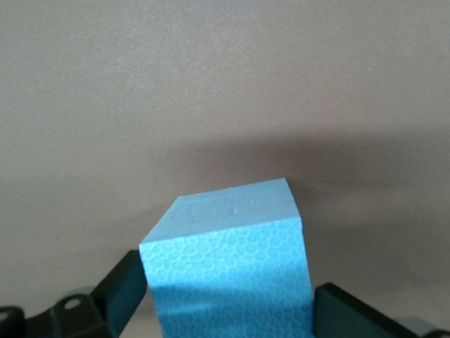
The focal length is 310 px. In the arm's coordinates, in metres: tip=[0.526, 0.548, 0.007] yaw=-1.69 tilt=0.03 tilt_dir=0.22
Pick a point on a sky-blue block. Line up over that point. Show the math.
Sky-blue block: at (223, 256)
Going straight down, the gripper lands at: (240, 258)
Gap right in the picture ≈ -0.003 m
Gap up in the picture ≈ 0.022 m
Picture right, in the arm's axes = (cos(yaw), sin(yaw)) = (cos(-1.69), sin(-1.69)) = (-0.119, -0.993)
Picture up, in the arm's axes = (-sin(yaw), cos(yaw)) = (0.993, -0.119)
Move = gap right × picture right + gap up × picture up = -0.003 × (-0.119, -0.993) + 0.022 × (0.993, -0.119) = (0.022, 0.000) m
Goal = tip + move = (0.526, 0.548) + (0.022, 0.000) = (0.548, 0.548) m
Distance to move = √(0.022² + 0.000²) = 0.022 m
Lined up to begin with (within 0.02 m)? 0.022 ≥ 0.02, so no
